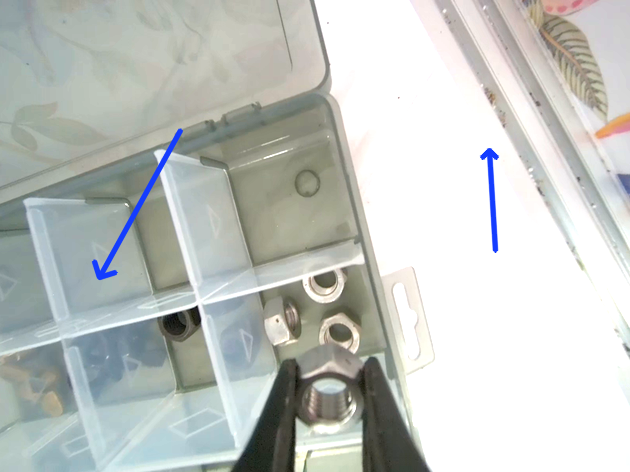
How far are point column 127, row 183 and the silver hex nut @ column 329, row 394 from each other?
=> About 152 mm apart.
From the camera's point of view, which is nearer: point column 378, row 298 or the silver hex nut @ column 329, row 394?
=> The silver hex nut @ column 329, row 394, by the look of it.
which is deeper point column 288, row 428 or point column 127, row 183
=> The farther one is point column 127, row 183.
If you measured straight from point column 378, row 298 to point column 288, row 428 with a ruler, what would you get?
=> That's roughly 62 mm.
